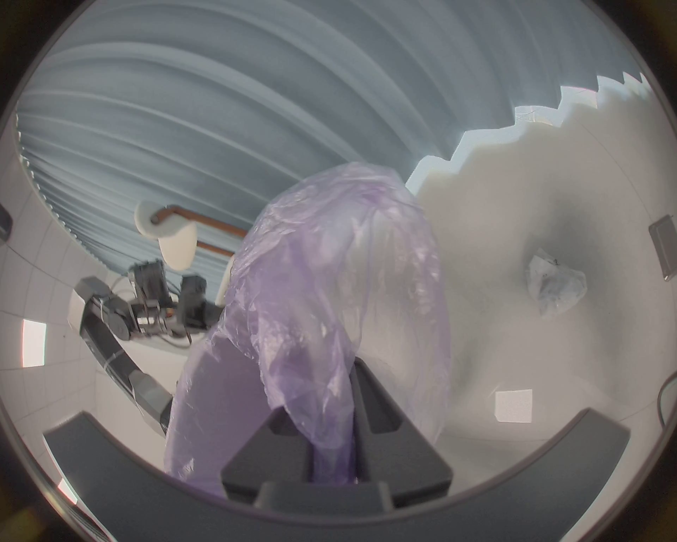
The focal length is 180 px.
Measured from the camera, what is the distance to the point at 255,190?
2.144 ft

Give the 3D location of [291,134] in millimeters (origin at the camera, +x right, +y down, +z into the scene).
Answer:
(-148, -444, 497)

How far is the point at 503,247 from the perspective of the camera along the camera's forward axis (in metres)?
0.314

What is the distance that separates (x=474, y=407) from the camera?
0.860 ft

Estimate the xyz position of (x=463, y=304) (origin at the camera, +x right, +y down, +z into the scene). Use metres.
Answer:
(0.287, 0.075, 0.364)

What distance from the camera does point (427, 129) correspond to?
0.395m

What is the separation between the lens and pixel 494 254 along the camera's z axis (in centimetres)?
33.1

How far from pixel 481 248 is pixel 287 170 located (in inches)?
24.14

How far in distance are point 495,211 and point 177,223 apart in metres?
0.855

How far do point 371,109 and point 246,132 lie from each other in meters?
0.384

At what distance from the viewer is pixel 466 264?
0.382 m

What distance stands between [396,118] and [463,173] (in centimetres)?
25.8

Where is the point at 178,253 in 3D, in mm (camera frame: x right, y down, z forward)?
(-684, -80, 629)

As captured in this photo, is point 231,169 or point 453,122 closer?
point 453,122

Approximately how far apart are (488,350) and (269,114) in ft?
2.770

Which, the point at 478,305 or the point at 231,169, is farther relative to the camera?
the point at 231,169

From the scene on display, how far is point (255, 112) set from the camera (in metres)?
0.420

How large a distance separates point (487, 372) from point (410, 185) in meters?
0.608

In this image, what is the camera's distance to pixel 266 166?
0.622m

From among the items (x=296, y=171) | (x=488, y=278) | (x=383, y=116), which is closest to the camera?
(x=488, y=278)

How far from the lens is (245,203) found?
2.478ft

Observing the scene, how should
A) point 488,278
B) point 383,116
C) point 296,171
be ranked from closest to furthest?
point 488,278
point 383,116
point 296,171

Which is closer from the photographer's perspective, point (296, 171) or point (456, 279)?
point (456, 279)
